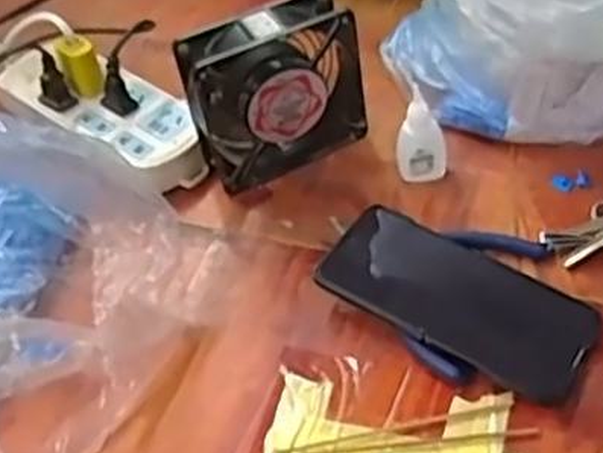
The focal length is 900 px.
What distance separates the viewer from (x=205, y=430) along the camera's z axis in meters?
0.558

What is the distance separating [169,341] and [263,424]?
0.291 ft

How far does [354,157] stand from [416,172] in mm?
61

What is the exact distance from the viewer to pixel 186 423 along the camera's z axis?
56.5 cm

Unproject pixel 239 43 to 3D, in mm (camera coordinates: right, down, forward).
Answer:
(-42, -126, 625)

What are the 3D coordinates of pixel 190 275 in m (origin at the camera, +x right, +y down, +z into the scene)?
(-0.075, 0.033, 0.648)

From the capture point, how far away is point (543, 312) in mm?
564

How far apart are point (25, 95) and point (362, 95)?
10.66 inches

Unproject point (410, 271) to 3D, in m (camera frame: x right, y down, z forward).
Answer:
(0.071, 0.028, 0.579)

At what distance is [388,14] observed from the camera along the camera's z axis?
33.16 inches

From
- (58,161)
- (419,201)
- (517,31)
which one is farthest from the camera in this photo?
(419,201)

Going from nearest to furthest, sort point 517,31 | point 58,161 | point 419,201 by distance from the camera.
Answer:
point 58,161
point 517,31
point 419,201

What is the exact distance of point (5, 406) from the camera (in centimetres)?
57.2

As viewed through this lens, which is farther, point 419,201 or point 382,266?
point 419,201

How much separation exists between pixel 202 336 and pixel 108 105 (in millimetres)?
225

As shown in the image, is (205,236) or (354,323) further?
(205,236)

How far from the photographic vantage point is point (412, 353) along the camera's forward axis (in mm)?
561

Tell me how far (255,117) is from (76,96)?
0.172 meters

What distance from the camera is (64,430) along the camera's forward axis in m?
0.552

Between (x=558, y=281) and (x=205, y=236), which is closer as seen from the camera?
(x=558, y=281)

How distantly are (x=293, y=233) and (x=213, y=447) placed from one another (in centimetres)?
16.7

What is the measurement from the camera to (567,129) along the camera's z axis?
2.152 ft

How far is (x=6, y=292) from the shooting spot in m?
0.606
